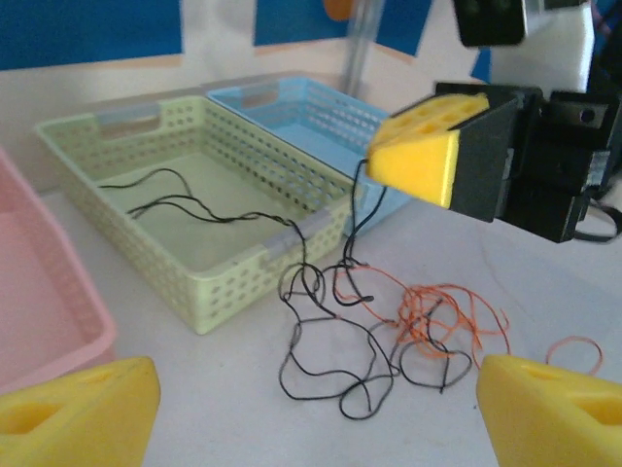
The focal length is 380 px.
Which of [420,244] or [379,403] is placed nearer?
[379,403]

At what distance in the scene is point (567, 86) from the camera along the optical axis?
18.6 cm

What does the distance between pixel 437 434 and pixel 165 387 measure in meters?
0.210

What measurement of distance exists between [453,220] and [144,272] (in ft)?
1.303

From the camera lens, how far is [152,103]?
47.4 cm

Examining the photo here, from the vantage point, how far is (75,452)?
65 millimetres

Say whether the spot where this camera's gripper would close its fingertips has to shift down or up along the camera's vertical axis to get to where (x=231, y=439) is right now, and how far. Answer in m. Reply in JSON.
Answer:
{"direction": "down", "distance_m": 0.109}

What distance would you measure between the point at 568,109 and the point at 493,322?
10.73 inches

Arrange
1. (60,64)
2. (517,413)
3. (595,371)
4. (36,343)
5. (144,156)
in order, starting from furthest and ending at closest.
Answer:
(144,156)
(60,64)
(595,371)
(36,343)
(517,413)

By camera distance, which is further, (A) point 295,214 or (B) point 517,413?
(A) point 295,214

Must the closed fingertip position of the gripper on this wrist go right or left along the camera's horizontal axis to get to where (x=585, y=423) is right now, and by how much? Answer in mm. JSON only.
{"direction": "right", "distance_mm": 42}

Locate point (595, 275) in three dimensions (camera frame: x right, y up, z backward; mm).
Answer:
(360, -54, -481)

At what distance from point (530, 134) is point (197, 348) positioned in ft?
0.915

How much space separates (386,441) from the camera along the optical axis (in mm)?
280

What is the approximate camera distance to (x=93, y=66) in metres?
0.438

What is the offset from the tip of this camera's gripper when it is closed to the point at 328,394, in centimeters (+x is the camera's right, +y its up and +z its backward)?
(1.1, -9.3, -20.8)

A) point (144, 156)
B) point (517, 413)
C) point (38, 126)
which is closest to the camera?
point (517, 413)

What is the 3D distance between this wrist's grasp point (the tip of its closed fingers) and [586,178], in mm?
152

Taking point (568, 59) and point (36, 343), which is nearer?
point (568, 59)

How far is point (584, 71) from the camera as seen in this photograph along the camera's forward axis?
18.0 cm

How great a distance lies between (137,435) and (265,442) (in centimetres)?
20.8

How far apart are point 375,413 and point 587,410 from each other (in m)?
0.248

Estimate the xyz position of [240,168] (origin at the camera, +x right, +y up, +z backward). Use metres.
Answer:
(-0.096, 0.086, -0.514)

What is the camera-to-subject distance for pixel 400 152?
16.8 cm

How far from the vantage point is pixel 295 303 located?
370 mm

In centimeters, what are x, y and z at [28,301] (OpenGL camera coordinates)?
(-23.9, -5.8, -32.0)

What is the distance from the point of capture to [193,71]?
1.768 ft
